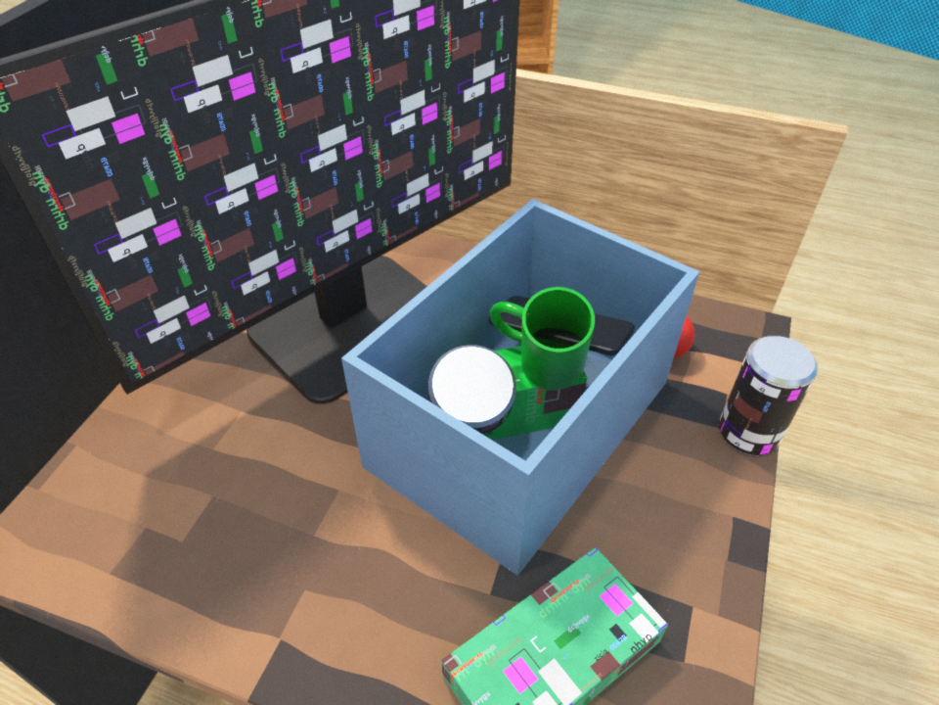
- 3D dist the monitor seen at [256, 168] to the box seen at [558, 641]: 49.9 cm
- the monitor seen at [256, 168] depth: 68.4 cm
- depth reading for the mug seen at [550, 315]: 72.7 cm
- distance camera to the point at [73, 307]: 84.8 cm
- direct distance the can seen at [473, 387]–the point at [43, 579]: 44.1 cm
- farther-by the point at [592, 303] vs the can seen at [473, 387]: 13.5 cm
- farther from camera (the box seen at [558, 641] vs the point at [276, 339]): The point at [276, 339]
